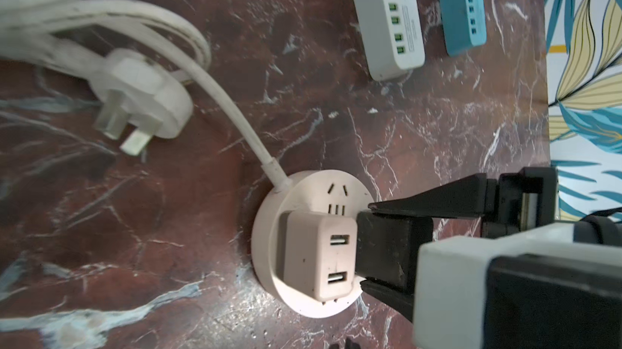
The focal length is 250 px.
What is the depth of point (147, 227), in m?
0.140
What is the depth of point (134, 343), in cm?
13.9
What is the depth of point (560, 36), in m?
0.616
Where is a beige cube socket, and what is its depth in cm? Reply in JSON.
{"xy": [320, 255], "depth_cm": 12.1}
